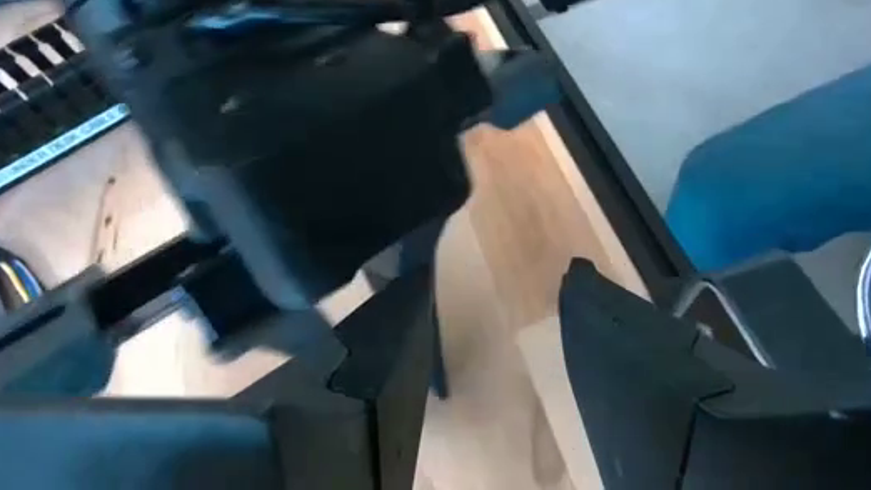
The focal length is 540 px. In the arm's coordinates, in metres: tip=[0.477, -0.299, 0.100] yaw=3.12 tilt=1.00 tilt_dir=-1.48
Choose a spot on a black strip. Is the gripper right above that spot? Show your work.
Black strip: at (659, 259)
Spot straight below the gripper: (522, 419)
Offset right in the picture ~ 0.060 m
Offset up in the picture ~ 0.056 m
Picture right, in the arm's axes = (cos(yaw), sin(yaw)) = (cos(3.12), sin(3.12)) = (-1.000, 0.022)
Picture up, in the arm's axes = (-sin(yaw), cos(yaw)) = (-0.022, -1.000)
Move = offset right * picture right + offset up * picture up = 0.060 * (-1.000, 0.022) + 0.056 * (-0.022, -1.000) = (-0.061, -0.055) m
Goal = tip + move = (0.477, -0.299) + (-0.061, -0.055) = (0.416, -0.354) m
Distance to move = sqrt((-0.061)**2 + (-0.055)**2) = 0.082 m
Lined up (within 0.02 m)? 0.082 >= 0.02, so no
